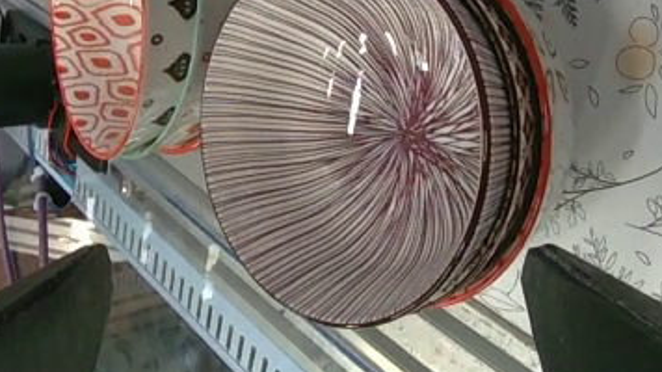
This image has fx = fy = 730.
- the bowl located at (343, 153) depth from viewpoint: 0.265 m
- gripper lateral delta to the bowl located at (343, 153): right 0.008 m
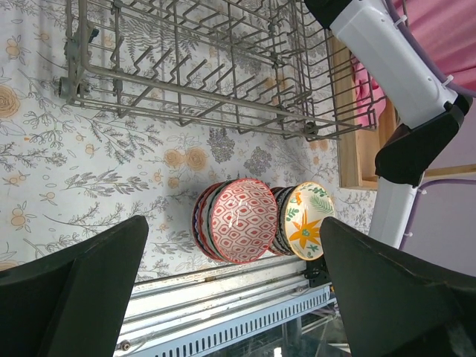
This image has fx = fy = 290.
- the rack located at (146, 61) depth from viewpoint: 0.446 m
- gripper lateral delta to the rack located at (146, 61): left 0.141 m
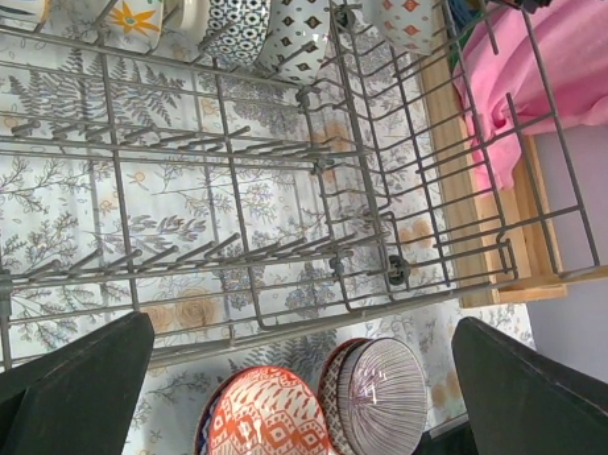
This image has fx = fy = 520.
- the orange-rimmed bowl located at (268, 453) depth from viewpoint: 0.434 m
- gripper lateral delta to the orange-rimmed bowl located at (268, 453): left 0.030 m
